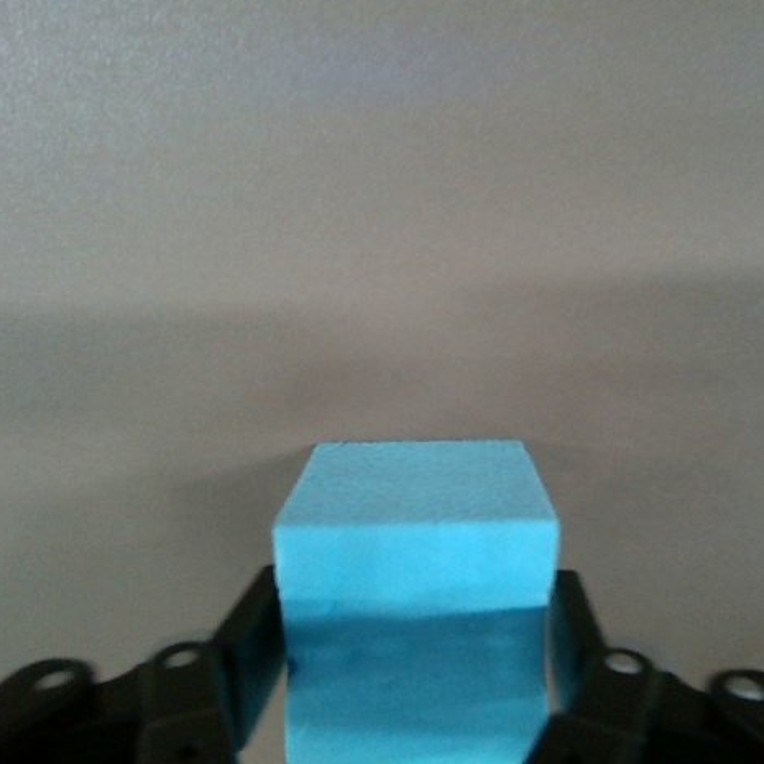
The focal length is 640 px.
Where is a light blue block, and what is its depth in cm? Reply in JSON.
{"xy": [416, 546], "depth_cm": 13.9}
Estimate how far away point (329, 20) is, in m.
0.148
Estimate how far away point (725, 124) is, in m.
0.159
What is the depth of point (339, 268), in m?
0.165
